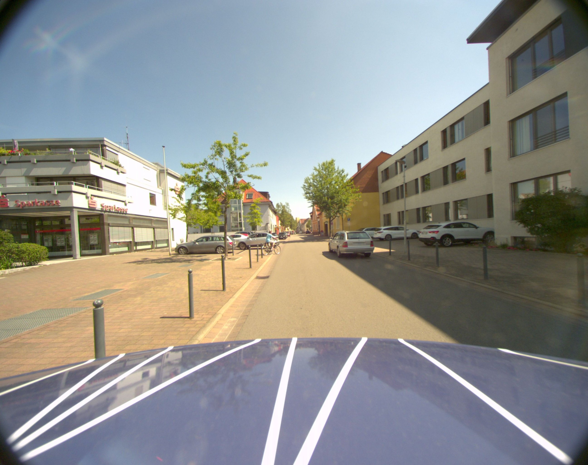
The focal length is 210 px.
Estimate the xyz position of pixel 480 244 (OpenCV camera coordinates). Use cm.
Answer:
(1050, 57, 1168)

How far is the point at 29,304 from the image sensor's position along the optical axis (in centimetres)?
528

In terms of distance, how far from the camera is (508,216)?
36.2ft

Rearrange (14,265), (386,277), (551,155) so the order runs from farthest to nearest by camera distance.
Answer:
1. (14,265)
2. (551,155)
3. (386,277)

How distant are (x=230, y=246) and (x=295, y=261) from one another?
6775 mm

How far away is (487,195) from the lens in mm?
14841

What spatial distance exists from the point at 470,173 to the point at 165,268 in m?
22.0

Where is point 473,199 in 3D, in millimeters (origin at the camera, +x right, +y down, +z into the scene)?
(13772, -2716, 15974)

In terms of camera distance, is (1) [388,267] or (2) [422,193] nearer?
(1) [388,267]

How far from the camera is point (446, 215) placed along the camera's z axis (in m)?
18.9

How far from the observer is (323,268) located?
882 centimetres

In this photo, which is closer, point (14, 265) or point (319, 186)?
point (14, 265)

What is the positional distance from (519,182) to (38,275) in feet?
78.0

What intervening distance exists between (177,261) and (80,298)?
295 inches

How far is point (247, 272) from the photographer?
9.03m

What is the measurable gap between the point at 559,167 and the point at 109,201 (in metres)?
27.0

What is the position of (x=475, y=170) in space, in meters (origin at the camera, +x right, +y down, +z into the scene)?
(13.63, -4.88, 15.60)

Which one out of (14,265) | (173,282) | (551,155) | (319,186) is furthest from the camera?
(319,186)

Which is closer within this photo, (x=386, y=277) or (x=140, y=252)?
(x=386, y=277)

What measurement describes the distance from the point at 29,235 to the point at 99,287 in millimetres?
15827

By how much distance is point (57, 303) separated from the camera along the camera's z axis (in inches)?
211

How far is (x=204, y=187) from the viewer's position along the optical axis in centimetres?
1136

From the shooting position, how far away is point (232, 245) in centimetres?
1603
